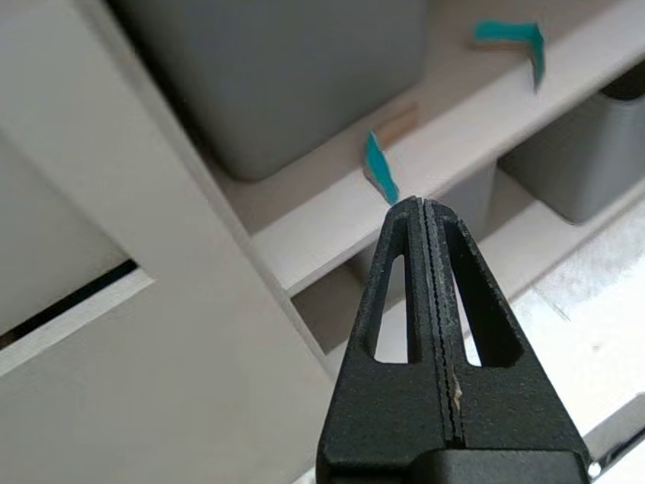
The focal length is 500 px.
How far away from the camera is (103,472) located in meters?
0.36

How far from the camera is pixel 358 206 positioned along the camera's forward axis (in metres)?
0.43

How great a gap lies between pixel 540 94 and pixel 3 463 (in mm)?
510

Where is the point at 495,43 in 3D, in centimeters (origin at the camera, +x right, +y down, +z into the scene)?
(18.5, -21.3, 50.9)

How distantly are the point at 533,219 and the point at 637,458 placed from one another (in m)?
0.46

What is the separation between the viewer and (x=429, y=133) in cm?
46.6

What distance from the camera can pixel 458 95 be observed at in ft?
1.59

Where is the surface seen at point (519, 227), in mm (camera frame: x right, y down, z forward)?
(341, -25, 820)

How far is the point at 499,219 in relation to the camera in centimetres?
83.2

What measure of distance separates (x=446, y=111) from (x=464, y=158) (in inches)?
2.42

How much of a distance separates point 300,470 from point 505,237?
19.07 inches

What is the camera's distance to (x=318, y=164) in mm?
462

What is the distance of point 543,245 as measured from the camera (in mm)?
799

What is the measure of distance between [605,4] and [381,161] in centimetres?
34.6

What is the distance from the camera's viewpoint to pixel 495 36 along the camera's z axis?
0.50m

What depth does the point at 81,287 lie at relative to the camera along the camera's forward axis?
0.27 metres

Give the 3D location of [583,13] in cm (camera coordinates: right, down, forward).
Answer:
(29.3, -25.7, 52.0)

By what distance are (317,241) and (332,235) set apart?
13mm
